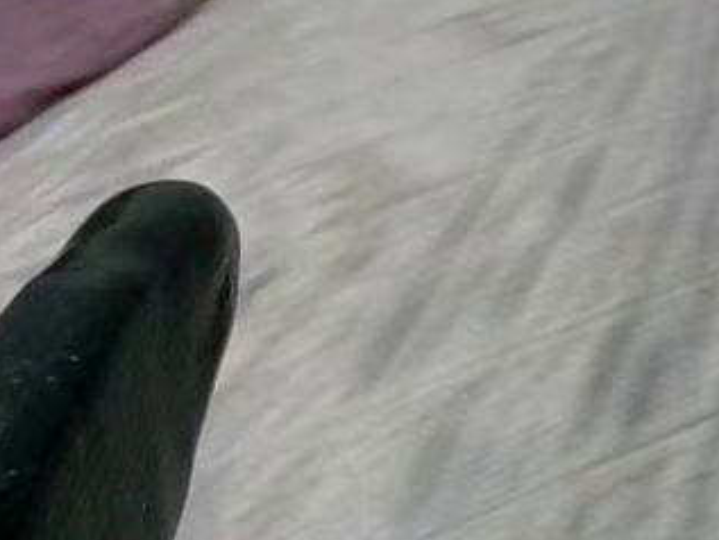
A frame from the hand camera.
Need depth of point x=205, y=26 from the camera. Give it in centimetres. About 104.9 centimetres from the camera.
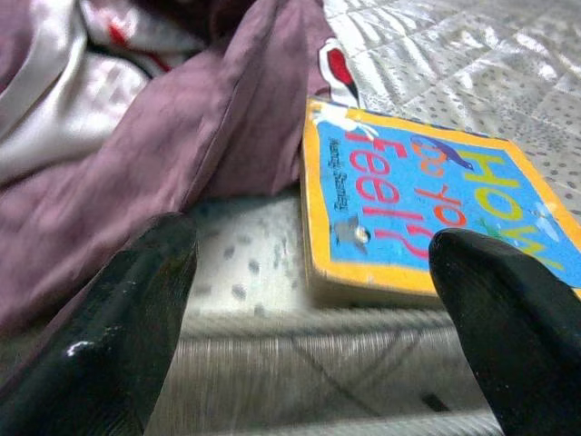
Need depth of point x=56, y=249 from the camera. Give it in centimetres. About 13.0 centimetres from the camera.
